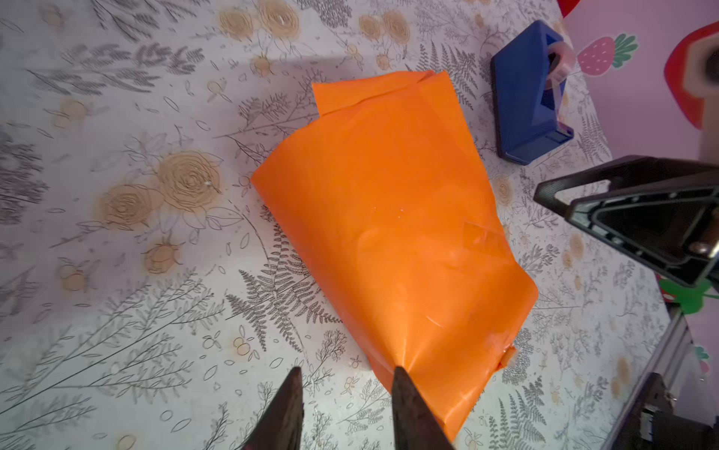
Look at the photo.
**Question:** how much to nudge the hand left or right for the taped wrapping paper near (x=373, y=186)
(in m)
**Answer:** right: 0.013

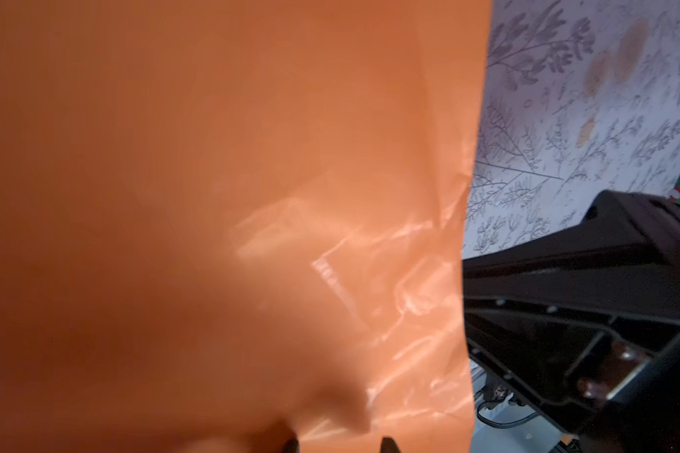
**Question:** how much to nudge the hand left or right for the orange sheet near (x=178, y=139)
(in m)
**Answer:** left: 0.025

